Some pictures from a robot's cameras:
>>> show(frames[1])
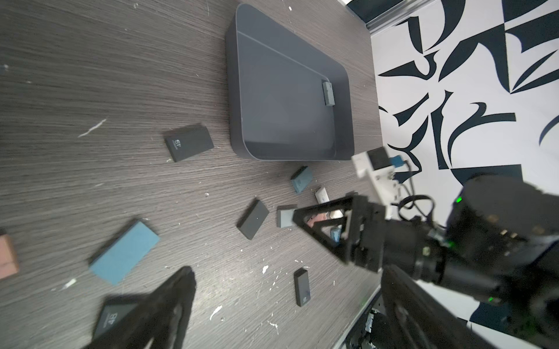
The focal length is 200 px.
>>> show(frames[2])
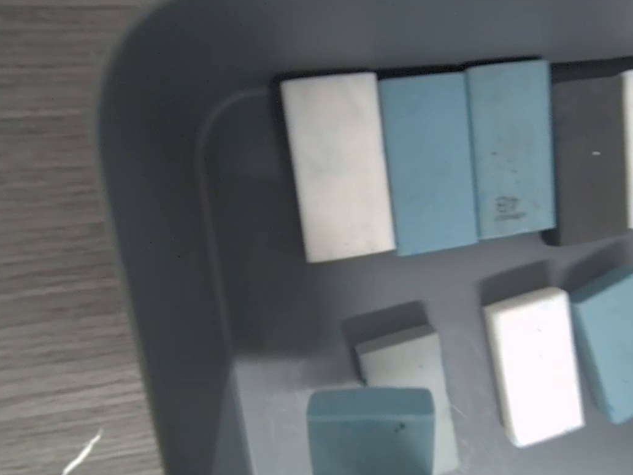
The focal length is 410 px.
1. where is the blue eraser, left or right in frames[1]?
left
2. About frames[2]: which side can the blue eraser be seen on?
right
